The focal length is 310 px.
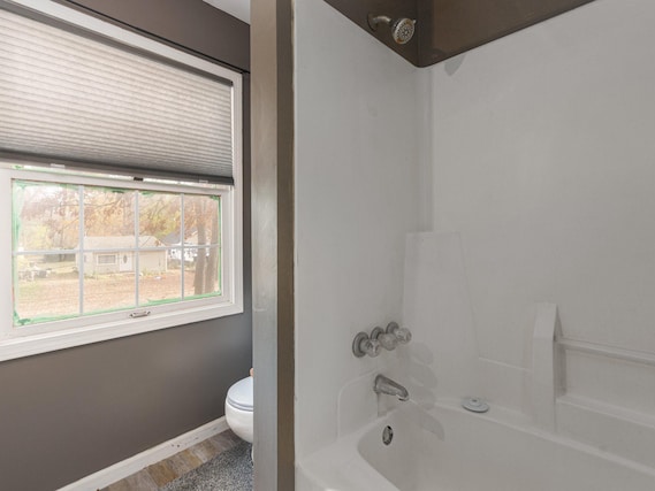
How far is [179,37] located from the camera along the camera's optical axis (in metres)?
1.79

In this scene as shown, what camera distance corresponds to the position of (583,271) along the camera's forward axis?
1.09 meters

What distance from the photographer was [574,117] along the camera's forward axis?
1.09 meters

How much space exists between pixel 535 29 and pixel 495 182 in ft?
1.91

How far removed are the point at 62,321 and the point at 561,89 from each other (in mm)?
2370

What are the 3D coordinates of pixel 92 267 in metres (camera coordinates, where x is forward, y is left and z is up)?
(1.63, 1.22, -0.11)

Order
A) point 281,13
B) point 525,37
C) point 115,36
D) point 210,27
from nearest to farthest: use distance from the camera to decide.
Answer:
1. point 281,13
2. point 525,37
3. point 115,36
4. point 210,27

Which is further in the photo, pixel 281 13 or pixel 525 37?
pixel 525 37

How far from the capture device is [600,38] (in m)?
1.04

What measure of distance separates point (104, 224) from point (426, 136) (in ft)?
5.65

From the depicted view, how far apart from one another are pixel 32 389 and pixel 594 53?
2.60 meters

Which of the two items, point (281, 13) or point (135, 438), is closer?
point (281, 13)

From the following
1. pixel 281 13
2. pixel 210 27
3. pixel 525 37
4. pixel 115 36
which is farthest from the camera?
pixel 210 27

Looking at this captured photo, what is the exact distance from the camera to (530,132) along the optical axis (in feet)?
3.88

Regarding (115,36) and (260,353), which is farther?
(115,36)

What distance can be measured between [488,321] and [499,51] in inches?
43.8

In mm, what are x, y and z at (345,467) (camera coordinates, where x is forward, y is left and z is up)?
(927, -57, -669)

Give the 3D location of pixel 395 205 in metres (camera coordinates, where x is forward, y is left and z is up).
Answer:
(1.33, -0.30, 0.17)

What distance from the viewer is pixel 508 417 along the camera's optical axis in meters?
1.18

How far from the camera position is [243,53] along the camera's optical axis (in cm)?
206

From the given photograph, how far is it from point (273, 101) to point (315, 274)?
0.54 m

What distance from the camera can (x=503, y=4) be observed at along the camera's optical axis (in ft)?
4.02

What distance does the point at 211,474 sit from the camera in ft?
5.34
